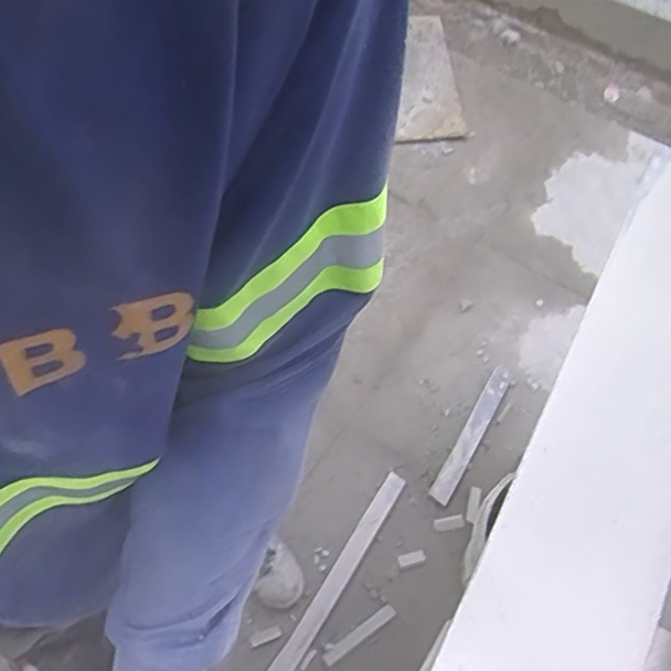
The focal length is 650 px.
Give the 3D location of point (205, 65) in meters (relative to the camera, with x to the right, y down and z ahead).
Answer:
(-0.034, -0.071, 0.172)

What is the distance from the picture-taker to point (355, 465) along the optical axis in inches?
55.59

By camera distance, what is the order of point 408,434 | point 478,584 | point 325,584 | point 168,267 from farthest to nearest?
point 408,434
point 325,584
point 478,584
point 168,267

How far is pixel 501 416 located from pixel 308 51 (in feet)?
4.53

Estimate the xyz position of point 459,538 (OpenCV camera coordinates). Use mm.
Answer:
(255, 416, 1336)

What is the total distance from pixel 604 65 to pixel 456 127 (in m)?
0.85

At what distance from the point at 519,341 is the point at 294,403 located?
132.1 centimetres

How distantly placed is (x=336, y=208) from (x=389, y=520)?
1.16 m

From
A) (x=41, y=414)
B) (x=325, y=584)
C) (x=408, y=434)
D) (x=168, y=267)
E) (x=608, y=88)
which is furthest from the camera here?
(x=608, y=88)

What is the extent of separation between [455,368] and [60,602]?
48.04 inches

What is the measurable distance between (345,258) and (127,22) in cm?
16.4

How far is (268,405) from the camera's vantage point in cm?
35.0

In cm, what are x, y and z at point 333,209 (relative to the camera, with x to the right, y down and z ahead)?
(-0.1, -5.5, 28.5)

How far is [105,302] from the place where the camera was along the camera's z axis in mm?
220

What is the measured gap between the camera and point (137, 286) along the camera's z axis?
0.22 metres

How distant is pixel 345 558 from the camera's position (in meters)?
1.33

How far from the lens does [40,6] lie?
15.0cm

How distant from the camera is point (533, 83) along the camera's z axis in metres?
2.00

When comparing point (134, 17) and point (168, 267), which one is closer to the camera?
point (134, 17)

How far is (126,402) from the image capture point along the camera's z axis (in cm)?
27.1

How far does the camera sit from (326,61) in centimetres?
19.6

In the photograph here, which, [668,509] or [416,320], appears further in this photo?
[416,320]

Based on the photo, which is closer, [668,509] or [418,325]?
[668,509]
